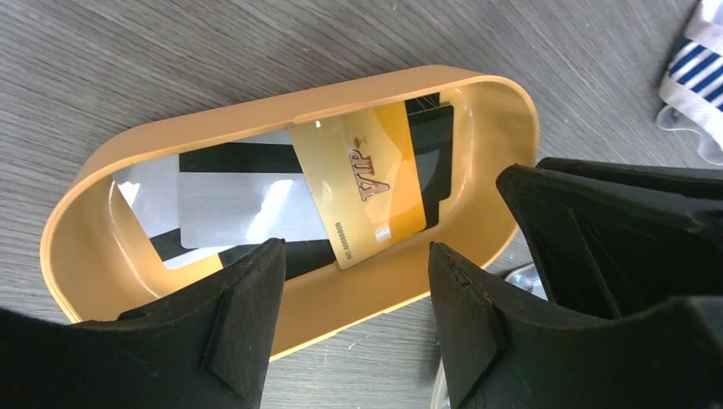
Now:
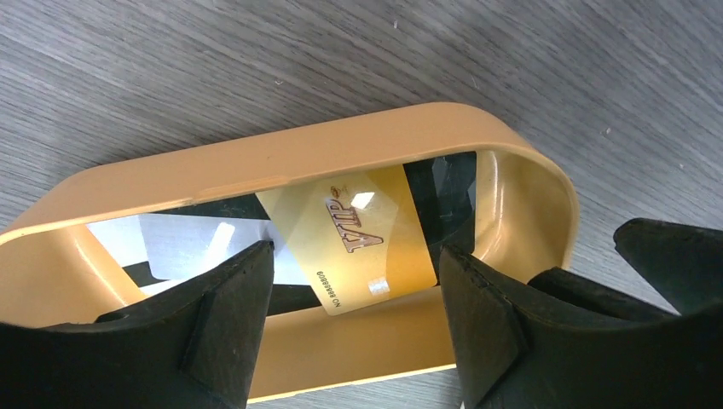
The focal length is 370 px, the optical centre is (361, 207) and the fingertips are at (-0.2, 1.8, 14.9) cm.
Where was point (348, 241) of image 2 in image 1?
[363, 189]
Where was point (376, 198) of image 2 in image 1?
[386, 146]
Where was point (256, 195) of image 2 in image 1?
[292, 146]
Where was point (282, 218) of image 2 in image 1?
[312, 170]
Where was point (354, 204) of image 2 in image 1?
[370, 154]
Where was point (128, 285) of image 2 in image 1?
[152, 262]
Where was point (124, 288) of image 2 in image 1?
[147, 268]
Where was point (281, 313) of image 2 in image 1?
[299, 275]
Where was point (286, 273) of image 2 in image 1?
[309, 229]
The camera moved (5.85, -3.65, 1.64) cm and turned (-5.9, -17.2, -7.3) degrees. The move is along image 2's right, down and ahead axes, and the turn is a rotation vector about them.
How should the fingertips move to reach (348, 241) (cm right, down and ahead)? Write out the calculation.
Match in image 1: (363, 189)
Lens distortion: small
Corrected for the turn = (363, 189) rotated by (5.9, 17.2, 7.3) degrees = (483, 156)
Shift in x = 483 − 348 = 135 px
Pixels from centre = 483 − 361 = 122 px
Depth = (focal length × move right − pixels from centre × move ahead) / shift = (370 × 5.85 − 122 × 1.64) / 135 = (2164.5 − 200.08) / 135 = 1964.42 / 135 = 14.6 cm
Right of the camera = (x − centre x) × depth / focal length = (348 − 361) × 14.6 / 370 = -0.5 cm
Down from the camera = (y − centre y) × depth / focal length = (241 − 207) × 14.6 / 370 = 1.3 cm
Offset = (right, down, depth) − fingertips = (-0.5, 1.3, 14.6) − (-0.2, 1.8, 14.9) = (-0.3, -0.5, -0.3) cm
Would closing now pinch that exact spot? yes
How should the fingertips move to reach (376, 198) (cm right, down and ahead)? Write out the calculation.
Match in image 1: (386, 146)
Lens distortion: small
Corrected for the turn = (386, 146) rotated by (5.9, 17.2, 7.3) degrees = (517, 111)
Shift in x = 517 − 376 = 141 px
Pixels from centre = 517 − 361 = 156 px
Depth = (focal length × move right − pixels from centre × move ahead) / shift = (370 × 5.85 − 156 × 1.64) / 141 = (2164.5 − 255.84) / 141 = 1908.66 / 141 = 13.5 cm
Right of the camera = (x − centre x) × depth / focal length = (376 − 361) × 13.5 / 370 = 0.5 cm
Down from the camera = (y − centre y) × depth / focal length = (198 − 207) × 13.5 / 370 = -0.3 cm
Offset = (right, down, depth) − fingertips = (0.5, -0.3, 13.5) − (-0.2, 1.8, 14.9) = (0.7, -2.1, -1.4) cm
Would closing now pinch that exact spot? no
